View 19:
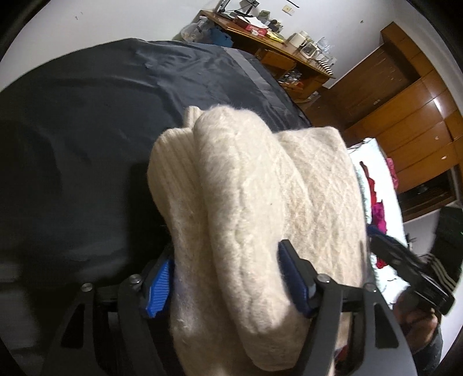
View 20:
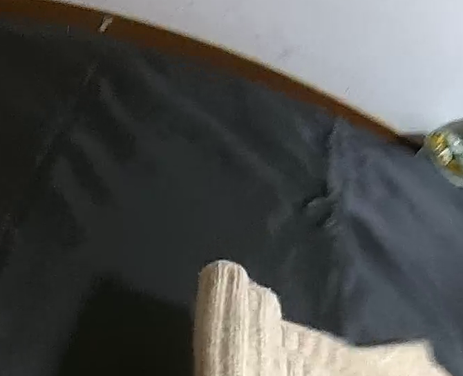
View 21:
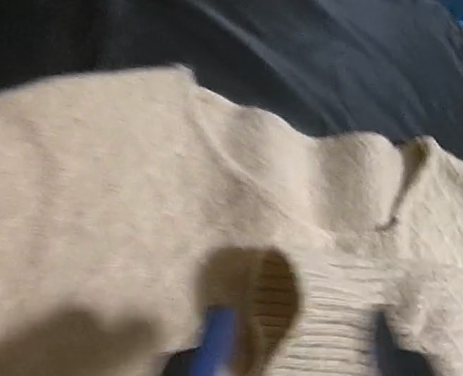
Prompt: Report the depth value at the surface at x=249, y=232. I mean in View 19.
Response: The surface at x=249, y=232 sits about 3.1 inches away.

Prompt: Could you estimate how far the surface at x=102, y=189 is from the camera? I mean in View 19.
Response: I'd estimate 5.0 inches.

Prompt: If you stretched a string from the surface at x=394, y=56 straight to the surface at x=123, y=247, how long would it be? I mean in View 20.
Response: Roughly 56.5 inches in a straight line.

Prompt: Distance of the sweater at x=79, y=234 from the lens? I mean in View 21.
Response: I'd estimate 6.4 inches.

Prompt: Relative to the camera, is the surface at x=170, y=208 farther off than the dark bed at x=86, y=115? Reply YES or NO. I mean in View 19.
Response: NO

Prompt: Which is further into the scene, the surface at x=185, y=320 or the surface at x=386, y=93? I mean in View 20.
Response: The surface at x=386, y=93 is the more distant one.

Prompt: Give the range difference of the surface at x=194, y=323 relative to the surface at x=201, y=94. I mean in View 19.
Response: That's about -5.6 inches.

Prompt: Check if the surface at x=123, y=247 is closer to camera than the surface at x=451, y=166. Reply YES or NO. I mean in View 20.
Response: YES

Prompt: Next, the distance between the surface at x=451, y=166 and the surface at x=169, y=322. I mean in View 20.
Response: Best guess: 59.3 inches.

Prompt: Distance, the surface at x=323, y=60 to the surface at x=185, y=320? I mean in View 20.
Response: About 55.3 inches.

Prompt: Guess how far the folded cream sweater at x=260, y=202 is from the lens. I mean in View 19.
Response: Around 3.6 inches.

